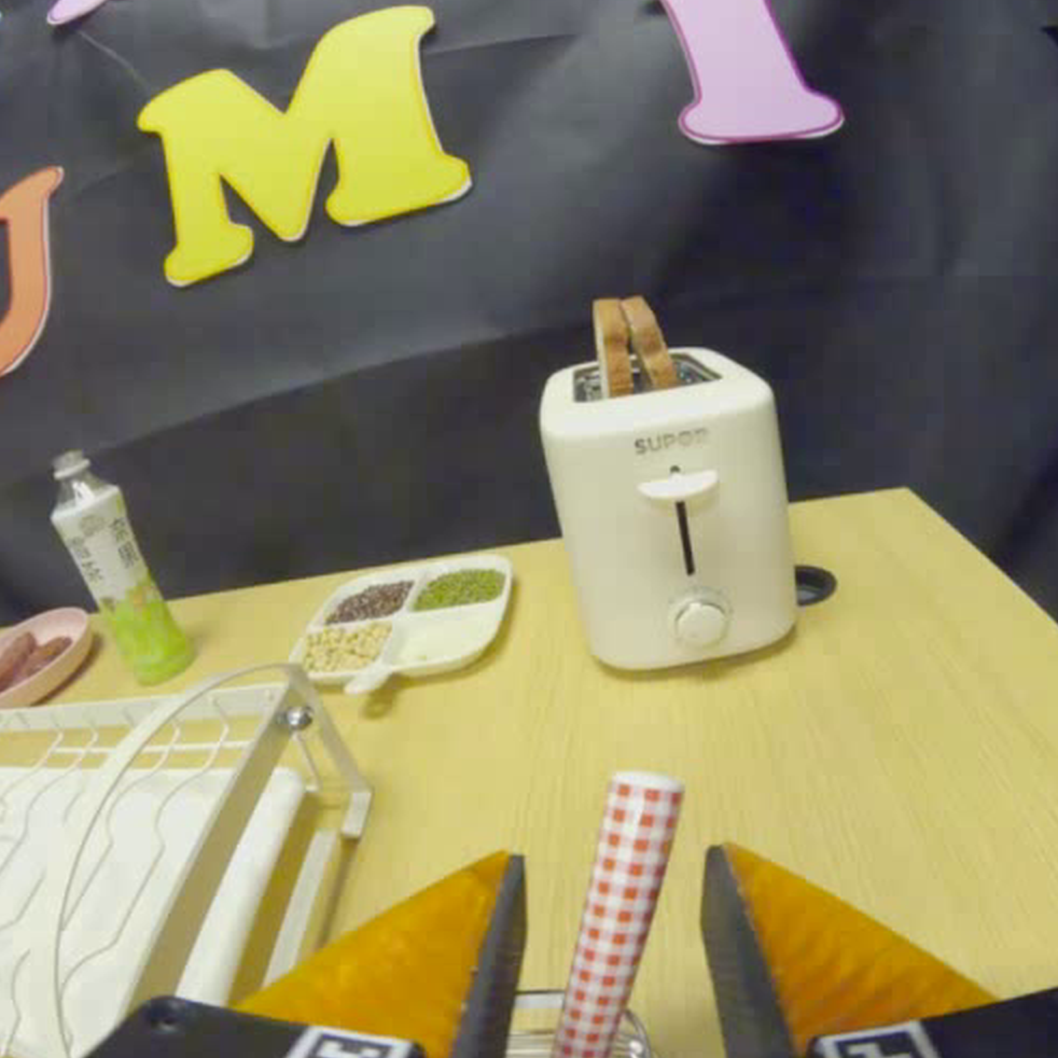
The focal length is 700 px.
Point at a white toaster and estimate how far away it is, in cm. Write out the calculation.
Location: (671, 496)
Edge pixels: (561, 524), (785, 491)
Apparent span = √((785 − 561)² + (524 − 491)²) = 226 px
Actual span ≈ 11.1 cm
Distance from the camera = focal length × actual span / apparent span = 700 × 11.1 / 226 = 34.4 cm
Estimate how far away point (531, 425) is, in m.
0.670
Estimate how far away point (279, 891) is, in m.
0.277
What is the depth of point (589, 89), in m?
0.500
